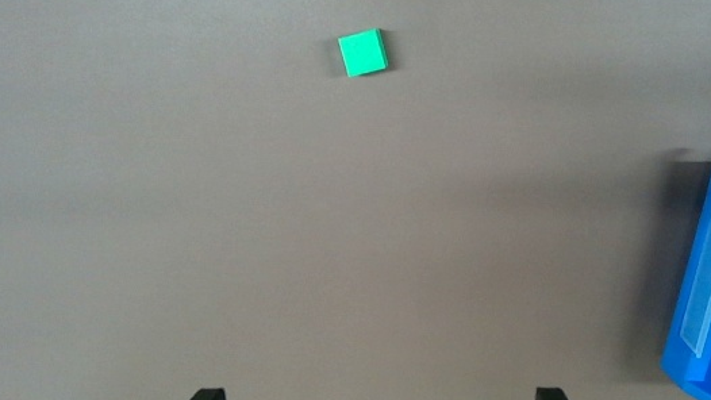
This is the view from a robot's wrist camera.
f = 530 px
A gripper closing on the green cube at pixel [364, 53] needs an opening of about 1.5 in.
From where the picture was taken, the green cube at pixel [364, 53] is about 18.1 in away.
